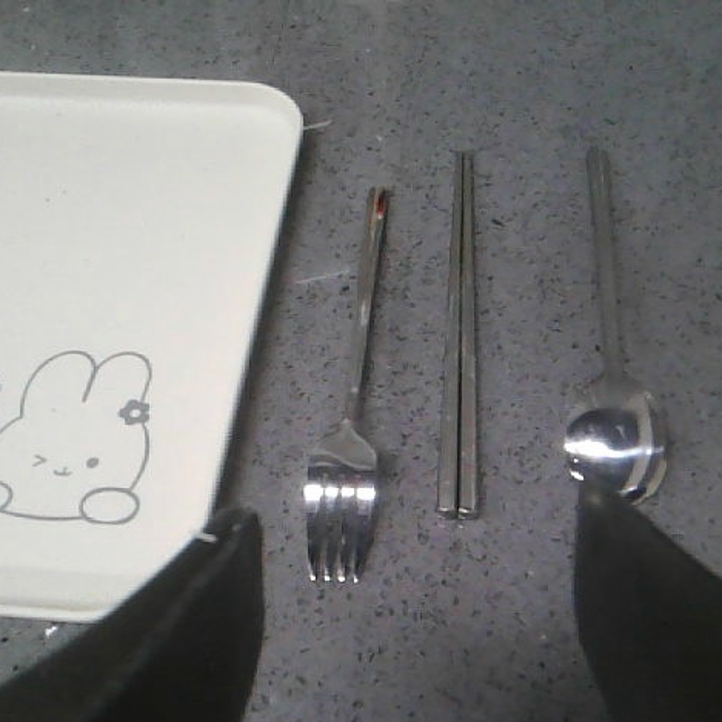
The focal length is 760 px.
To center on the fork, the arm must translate left.
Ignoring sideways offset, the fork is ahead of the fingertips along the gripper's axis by 14 cm.
